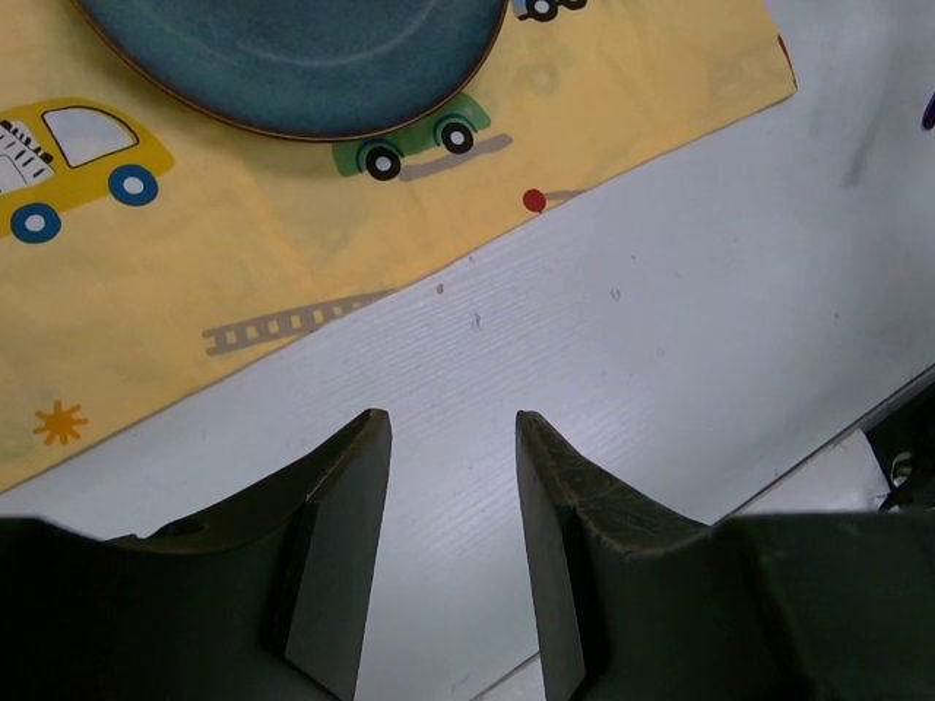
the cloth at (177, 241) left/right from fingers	left: 0.131 m
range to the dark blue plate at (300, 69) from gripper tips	0.216 m
